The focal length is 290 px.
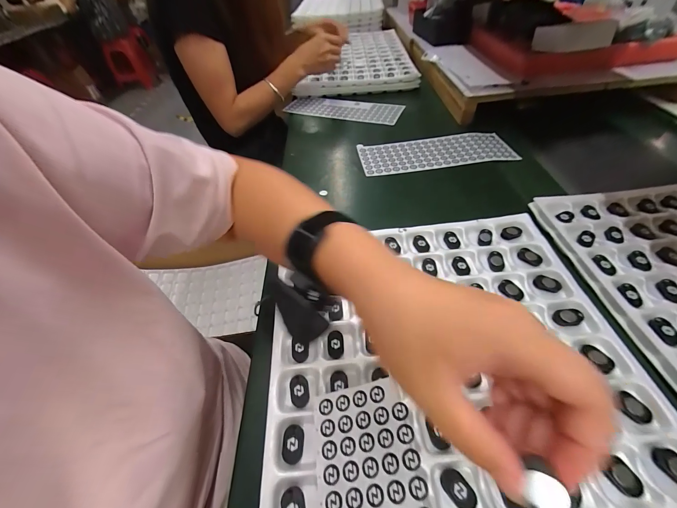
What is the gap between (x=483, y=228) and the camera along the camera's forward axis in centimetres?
40.6

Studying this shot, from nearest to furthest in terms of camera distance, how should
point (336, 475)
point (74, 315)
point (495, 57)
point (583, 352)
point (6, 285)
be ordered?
point (6, 285), point (74, 315), point (336, 475), point (583, 352), point (495, 57)

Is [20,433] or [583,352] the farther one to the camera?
[583,352]

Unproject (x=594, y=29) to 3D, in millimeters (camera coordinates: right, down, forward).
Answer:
(489, -430, 551)

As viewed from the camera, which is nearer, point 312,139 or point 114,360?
point 114,360

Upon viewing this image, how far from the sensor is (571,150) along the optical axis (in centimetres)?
62.2

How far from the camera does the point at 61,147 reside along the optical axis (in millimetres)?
163

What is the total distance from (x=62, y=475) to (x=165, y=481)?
66 millimetres

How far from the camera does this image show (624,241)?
0.373 metres

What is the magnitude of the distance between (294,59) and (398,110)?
0.276 m

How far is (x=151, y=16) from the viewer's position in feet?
1.986

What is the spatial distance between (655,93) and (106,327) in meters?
0.961

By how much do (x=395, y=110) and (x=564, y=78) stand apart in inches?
13.70

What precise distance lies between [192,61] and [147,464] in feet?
2.362

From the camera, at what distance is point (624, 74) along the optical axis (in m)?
0.578

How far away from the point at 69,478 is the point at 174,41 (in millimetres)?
746

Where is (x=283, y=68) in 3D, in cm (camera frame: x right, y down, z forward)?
(-13.1, -44.4, 68.9)

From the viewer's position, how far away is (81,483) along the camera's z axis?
164mm

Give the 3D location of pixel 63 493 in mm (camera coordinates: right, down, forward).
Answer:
(-150, 131, 157)

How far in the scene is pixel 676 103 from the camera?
604mm

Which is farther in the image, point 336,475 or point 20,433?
point 336,475

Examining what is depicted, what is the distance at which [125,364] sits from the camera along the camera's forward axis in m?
0.190

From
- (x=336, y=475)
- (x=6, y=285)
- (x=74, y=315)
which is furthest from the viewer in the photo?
(x=336, y=475)
